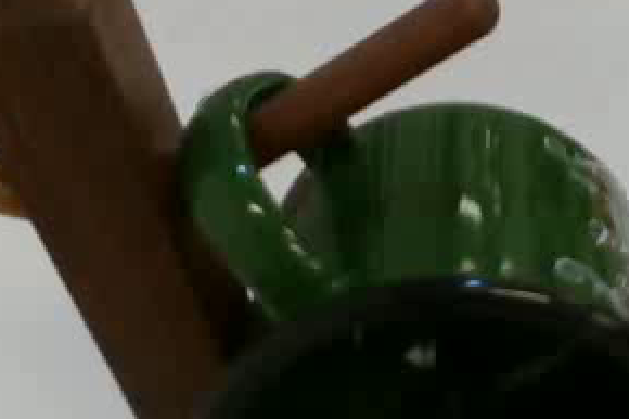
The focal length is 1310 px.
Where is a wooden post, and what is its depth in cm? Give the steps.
Position in the image: (40, 35)
Endpoints: (34, 220), (175, 158)
Span in pixels = √((175 − 34)² + (220 − 158)²) = 154 px
Physical span ≈ 2.3 cm
Depth = focal length × physical span ÷ span in pixels = 1310 × 2.3 ÷ 154 = 19.6 cm
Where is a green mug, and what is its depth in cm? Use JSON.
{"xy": [450, 259], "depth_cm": 20.4}
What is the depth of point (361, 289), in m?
0.204
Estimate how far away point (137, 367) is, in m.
0.234
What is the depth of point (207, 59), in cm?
67.1
